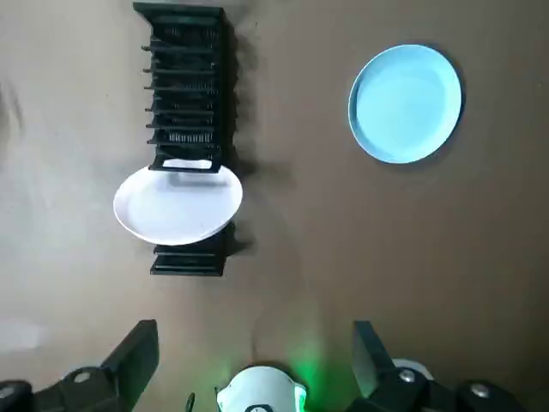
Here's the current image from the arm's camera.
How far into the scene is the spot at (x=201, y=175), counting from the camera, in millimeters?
About 549mm
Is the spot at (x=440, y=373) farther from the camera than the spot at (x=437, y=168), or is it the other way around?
The spot at (x=440, y=373)
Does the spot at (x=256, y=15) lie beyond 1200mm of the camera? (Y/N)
N
